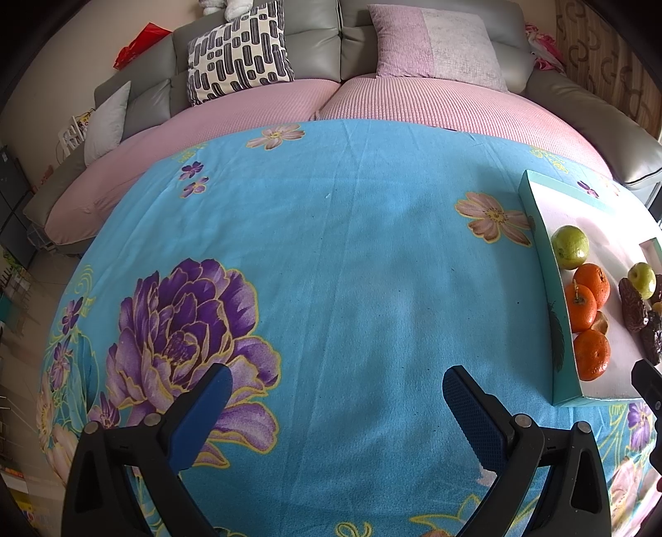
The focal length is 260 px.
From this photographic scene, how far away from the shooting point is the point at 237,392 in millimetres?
141

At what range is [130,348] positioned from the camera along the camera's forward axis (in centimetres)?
16.1

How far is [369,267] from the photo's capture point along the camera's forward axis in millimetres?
181

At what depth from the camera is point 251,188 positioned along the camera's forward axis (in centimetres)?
25.3

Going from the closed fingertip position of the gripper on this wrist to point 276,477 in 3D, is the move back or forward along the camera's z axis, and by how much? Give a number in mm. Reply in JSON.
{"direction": "back", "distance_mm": 19}

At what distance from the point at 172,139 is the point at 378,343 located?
676mm

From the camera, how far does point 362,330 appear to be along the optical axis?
15.5 centimetres

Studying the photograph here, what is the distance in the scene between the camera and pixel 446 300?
160mm

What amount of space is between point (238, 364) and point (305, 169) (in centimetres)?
21.6

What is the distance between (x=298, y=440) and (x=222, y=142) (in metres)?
0.424

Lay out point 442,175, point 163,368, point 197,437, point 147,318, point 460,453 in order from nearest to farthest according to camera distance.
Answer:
1. point 197,437
2. point 460,453
3. point 163,368
4. point 147,318
5. point 442,175

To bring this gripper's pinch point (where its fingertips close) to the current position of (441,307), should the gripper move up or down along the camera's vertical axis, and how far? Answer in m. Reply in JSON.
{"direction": "up", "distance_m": 0.024}

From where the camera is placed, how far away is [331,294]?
171 millimetres

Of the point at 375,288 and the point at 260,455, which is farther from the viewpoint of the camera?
the point at 375,288

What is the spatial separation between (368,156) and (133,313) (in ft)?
0.978

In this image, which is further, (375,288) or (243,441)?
(375,288)

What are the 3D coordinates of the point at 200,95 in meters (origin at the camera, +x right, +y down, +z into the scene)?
(-0.456, -0.664, 0.572)

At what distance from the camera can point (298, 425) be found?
12.8 centimetres

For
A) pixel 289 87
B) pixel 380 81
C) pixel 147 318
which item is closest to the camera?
pixel 147 318

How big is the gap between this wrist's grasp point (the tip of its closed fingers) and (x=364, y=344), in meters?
0.027

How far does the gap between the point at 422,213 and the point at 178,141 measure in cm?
58.8

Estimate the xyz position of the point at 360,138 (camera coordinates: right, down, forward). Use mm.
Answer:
(33, -200, 287)

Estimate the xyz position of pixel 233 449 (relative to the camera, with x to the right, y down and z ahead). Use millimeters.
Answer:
(-61, 94, 122)

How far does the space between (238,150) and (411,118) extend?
0.955ft

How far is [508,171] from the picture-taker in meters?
0.235

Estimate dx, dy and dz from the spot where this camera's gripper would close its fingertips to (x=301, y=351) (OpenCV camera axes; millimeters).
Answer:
(-20, 2, 21)

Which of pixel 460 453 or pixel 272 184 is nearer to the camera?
pixel 460 453
